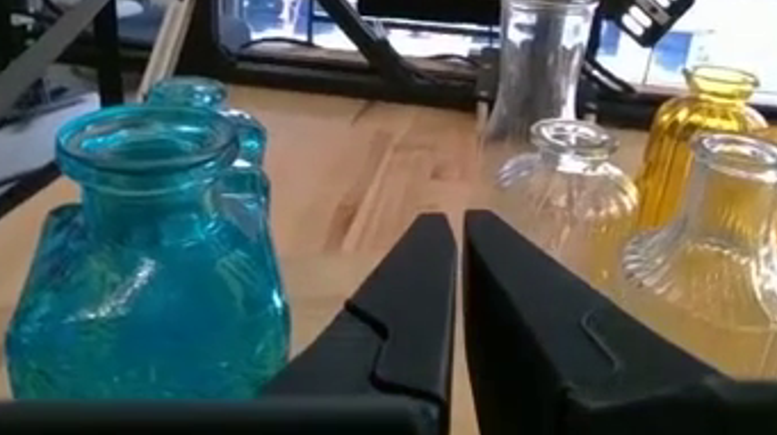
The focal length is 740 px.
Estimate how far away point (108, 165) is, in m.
0.180
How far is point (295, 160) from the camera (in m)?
0.619
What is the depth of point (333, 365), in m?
0.062
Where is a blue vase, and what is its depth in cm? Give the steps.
Position in the image: (151, 319)
Endpoints: (37, 251), (272, 251)
Apparent size = 272 - 37 = 235 px
True size ≈ 6.1 cm
Depth = focal length * true size / apparent size = 740 * 6.1 / 235 = 19.2 cm
